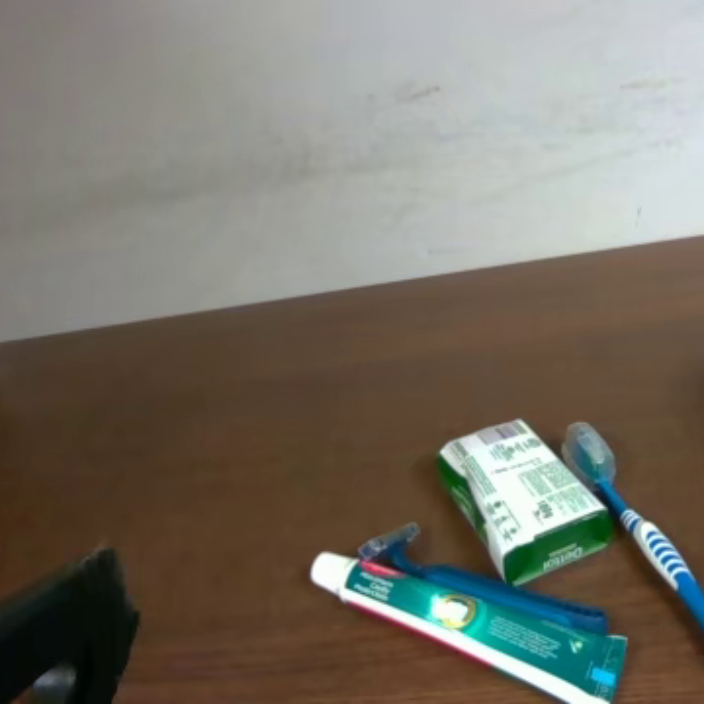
The blue-white toothbrush lies to the gripper's right.
